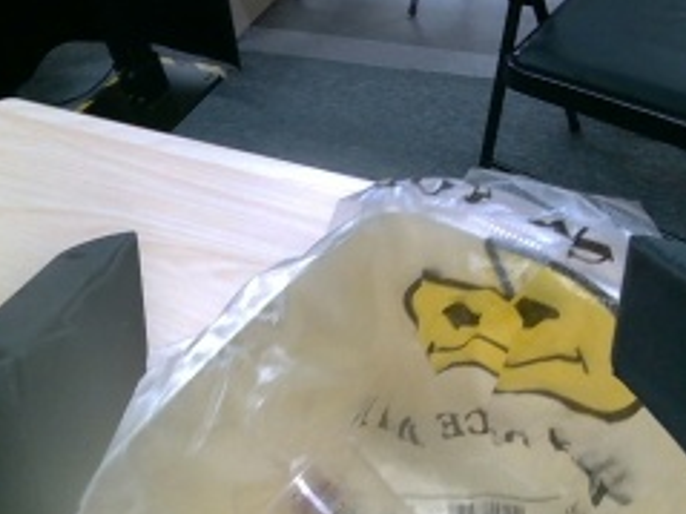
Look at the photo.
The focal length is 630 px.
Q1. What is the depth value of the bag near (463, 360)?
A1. That's 25.2 cm.

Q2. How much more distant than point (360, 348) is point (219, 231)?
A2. by 19.7 cm

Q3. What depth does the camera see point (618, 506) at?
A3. Maybe 24.0 cm.

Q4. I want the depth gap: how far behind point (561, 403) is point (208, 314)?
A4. Close to 15.9 cm.

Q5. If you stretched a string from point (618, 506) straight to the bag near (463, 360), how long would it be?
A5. 7.7 cm

